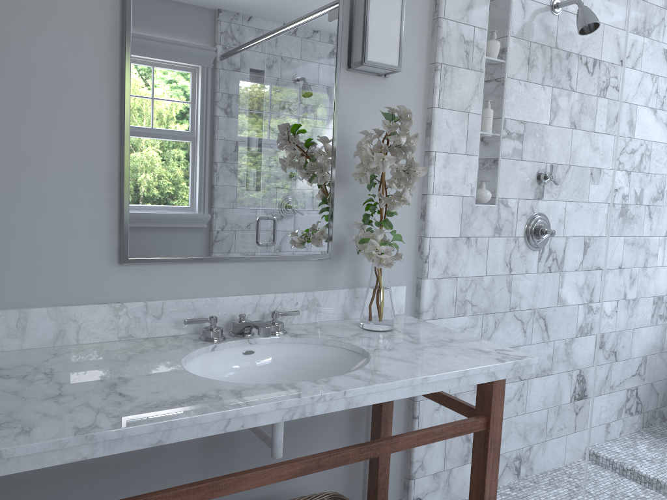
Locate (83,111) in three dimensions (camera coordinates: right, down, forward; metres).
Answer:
(-0.67, -0.37, 1.56)

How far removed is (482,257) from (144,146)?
362 centimetres

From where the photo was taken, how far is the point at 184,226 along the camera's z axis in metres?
1.71

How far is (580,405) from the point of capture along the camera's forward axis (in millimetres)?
4251

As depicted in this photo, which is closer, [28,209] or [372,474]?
[28,209]

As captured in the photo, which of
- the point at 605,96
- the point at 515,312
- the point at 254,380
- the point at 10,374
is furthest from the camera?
the point at 605,96

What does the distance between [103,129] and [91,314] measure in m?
0.51

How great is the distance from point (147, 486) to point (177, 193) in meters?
0.90

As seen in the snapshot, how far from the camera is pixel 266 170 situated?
1.83 metres

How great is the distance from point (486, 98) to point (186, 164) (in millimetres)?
4325

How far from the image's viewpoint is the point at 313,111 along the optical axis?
74.7 inches

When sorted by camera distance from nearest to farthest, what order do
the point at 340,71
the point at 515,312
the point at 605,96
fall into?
the point at 340,71 < the point at 515,312 < the point at 605,96

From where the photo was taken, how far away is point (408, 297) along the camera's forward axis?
2236mm

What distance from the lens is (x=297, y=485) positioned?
2.06 metres

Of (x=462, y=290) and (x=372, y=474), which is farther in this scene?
(x=462, y=290)

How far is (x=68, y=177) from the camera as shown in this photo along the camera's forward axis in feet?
5.10

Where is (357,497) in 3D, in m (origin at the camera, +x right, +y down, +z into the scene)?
(0.09, 0.95, 2.21)

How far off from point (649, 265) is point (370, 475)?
11.5ft

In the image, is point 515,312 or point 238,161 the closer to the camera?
point 238,161

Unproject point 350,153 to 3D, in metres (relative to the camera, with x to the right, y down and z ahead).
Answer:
(0.06, -0.34, 2.02)

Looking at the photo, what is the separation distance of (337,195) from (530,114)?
145 inches

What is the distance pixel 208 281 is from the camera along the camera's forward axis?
5.89ft

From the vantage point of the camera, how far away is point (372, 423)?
215 centimetres
